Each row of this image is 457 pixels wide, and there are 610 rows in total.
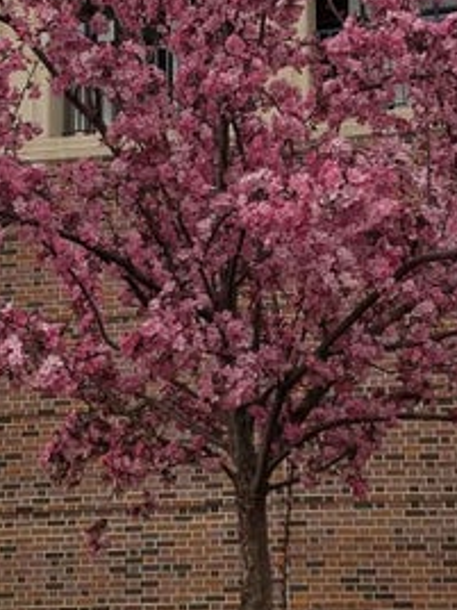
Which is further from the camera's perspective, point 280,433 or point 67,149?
point 67,149

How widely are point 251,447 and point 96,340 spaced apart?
0.73 m

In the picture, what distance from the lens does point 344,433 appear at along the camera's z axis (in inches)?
193

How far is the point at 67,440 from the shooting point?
4.72 meters

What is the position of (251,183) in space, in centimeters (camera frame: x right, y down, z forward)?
(7, -37, 354)

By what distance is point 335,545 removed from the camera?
31.6 ft

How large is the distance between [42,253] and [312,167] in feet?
4.39

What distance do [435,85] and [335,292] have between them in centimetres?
83

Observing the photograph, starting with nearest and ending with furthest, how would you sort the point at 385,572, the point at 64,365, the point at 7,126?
the point at 64,365 < the point at 7,126 < the point at 385,572

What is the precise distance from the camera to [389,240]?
3896mm

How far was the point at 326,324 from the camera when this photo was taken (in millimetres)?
4287

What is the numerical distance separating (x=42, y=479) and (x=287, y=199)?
7.18m

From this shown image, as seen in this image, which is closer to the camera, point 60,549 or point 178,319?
point 178,319

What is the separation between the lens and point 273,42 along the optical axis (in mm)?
4669

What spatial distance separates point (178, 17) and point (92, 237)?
96 cm

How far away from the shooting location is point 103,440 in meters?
4.67

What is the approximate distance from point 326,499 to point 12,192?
20.1ft

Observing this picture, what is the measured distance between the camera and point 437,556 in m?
9.42

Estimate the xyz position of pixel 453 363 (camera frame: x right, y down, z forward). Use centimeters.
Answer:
(87, 22, 444)

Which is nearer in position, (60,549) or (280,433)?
(280,433)

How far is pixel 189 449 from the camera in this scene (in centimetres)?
488

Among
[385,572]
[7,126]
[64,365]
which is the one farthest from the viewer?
[385,572]

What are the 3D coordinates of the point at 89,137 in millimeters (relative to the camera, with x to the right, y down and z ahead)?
(-1305, -1579, 10898)
